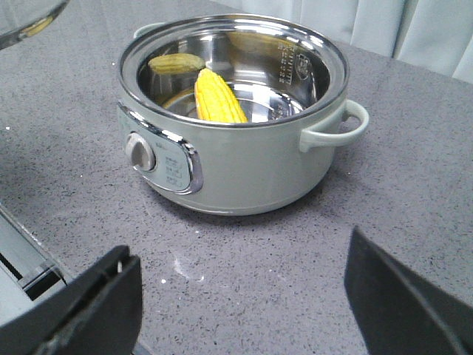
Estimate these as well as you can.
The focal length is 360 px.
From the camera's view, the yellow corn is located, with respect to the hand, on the left.
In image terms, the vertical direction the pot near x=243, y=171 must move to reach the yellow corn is up.
